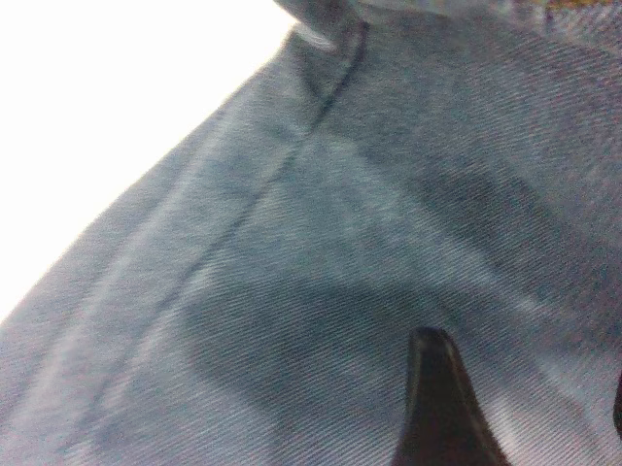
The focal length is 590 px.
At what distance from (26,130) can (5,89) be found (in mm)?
17

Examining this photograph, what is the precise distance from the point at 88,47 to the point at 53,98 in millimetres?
23

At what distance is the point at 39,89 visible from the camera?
214mm

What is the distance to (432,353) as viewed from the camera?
0.112 metres

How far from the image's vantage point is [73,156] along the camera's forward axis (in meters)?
0.211

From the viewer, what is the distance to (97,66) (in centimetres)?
21.8

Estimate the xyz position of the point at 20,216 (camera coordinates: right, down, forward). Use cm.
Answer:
(-10.1, -0.8, 20.4)

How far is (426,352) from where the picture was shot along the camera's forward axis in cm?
11.2

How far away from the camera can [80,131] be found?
0.698ft

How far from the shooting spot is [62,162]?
0.689ft

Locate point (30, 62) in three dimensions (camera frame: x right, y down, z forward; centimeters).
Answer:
(-10.3, -6.4, 21.6)

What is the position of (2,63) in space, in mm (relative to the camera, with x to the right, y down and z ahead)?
(-112, -63, 214)

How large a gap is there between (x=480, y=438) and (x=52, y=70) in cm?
19.8

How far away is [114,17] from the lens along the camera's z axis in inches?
8.76

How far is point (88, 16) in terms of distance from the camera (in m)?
0.221
